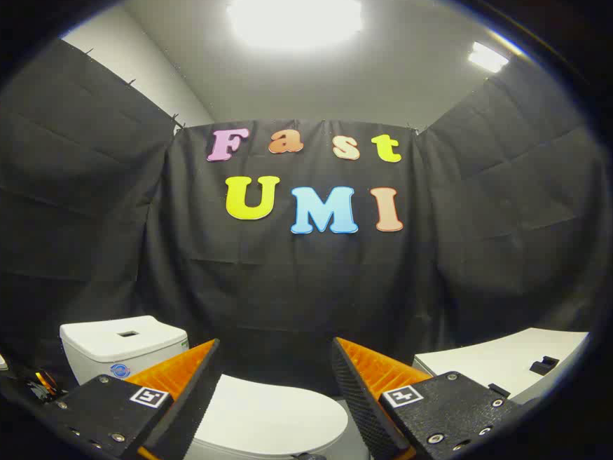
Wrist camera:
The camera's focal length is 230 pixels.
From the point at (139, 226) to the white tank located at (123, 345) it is one hundred five centimetres.
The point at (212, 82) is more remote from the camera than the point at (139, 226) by ninety centimetres.
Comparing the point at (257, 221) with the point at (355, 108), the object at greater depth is the point at (355, 108).
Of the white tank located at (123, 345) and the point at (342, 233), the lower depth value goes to the white tank located at (123, 345).
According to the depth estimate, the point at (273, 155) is one hundred thirty-eight centimetres from the camera.
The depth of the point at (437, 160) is one hundred twenty-eight centimetres.
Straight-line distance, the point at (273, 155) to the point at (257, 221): fifty-two centimetres.
